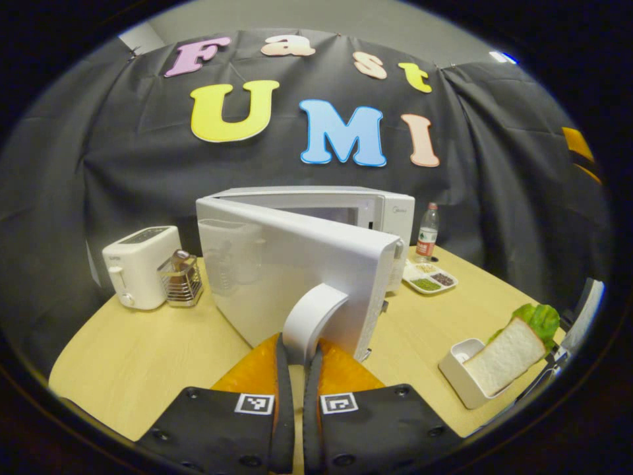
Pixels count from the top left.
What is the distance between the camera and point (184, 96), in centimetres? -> roughly 53.0 cm
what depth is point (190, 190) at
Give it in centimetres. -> roughly 64.2 cm
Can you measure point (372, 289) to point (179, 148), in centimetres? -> roughly 81.4 cm
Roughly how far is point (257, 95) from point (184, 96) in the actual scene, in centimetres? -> roughly 30.7 cm
